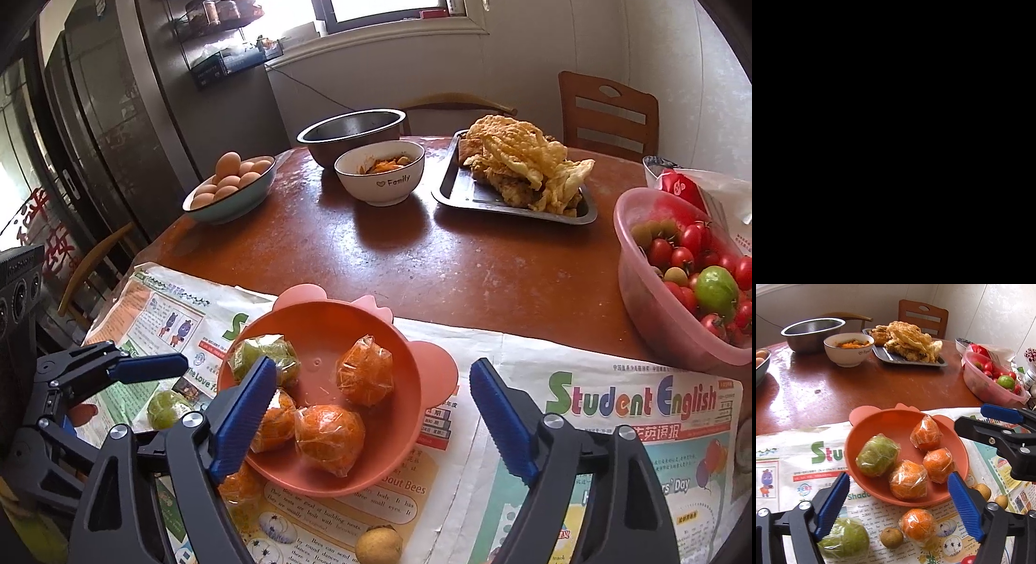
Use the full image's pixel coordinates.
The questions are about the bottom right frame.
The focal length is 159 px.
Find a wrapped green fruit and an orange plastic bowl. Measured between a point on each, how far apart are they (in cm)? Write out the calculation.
Wrapped green fruit: at (877, 456), depth ≈ 15.7 cm
Orange plastic bowl: at (906, 422), depth ≈ 23.2 cm
Difference across the image ≈ 5.1 cm
Depth difference = 23.2 − 15.7 = 7.5 cm
Distance = √(difference across the image² + depth difference²) = √(5.1² + 7.5²) = 9.1 cm
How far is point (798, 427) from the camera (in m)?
0.203
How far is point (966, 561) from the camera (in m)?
0.122
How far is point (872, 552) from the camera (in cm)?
13.0
